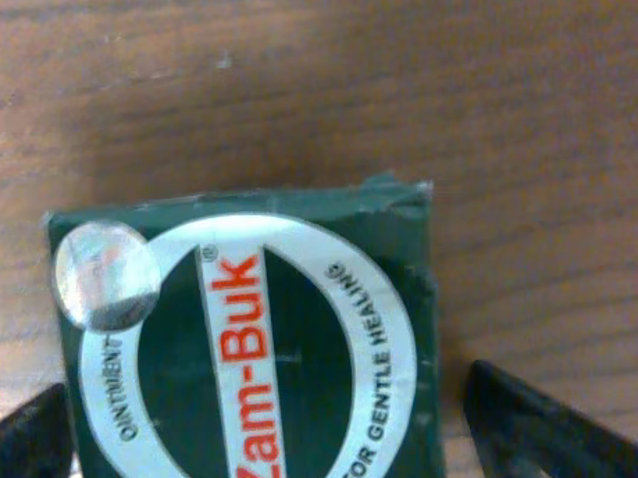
* **the dark green zam-buk box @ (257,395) position wrt fingertips:** 1 millimeter right, then 18 millimeters up, then 15 millimeters back
